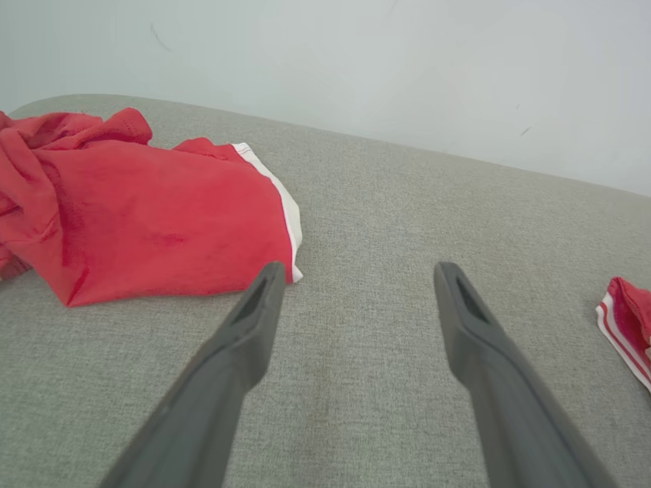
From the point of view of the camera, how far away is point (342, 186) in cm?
32.5

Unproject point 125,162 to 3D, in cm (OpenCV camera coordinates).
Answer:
(-12.2, -5.0, 23.4)

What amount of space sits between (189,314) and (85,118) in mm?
162

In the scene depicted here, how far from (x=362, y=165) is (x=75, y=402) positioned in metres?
0.285

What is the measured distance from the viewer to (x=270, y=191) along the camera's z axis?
10.06 inches

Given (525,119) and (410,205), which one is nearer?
(410,205)

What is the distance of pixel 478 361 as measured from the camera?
0.076 metres

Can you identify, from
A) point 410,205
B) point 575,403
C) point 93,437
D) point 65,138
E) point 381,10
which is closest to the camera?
point 93,437

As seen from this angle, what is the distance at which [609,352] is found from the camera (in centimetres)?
23.7

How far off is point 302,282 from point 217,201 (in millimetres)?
73

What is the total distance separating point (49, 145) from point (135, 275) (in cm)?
10.4

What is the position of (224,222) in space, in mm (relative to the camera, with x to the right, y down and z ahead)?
(-60, -13, 226)

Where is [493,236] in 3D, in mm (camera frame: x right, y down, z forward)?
(140, -6, 305)

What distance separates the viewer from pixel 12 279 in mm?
214

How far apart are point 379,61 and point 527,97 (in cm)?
23.7

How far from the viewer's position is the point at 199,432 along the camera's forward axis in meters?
0.064

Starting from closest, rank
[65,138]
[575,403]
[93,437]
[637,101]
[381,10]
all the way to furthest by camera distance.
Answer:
[93,437], [575,403], [65,138], [381,10], [637,101]

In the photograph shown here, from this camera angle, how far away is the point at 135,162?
237 millimetres

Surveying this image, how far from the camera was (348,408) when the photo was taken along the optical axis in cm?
19.0

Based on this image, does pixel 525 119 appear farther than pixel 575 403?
Yes

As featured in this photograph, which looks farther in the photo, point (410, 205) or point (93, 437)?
point (410, 205)

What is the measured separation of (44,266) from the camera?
193 mm

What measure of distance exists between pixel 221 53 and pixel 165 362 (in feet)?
1.547
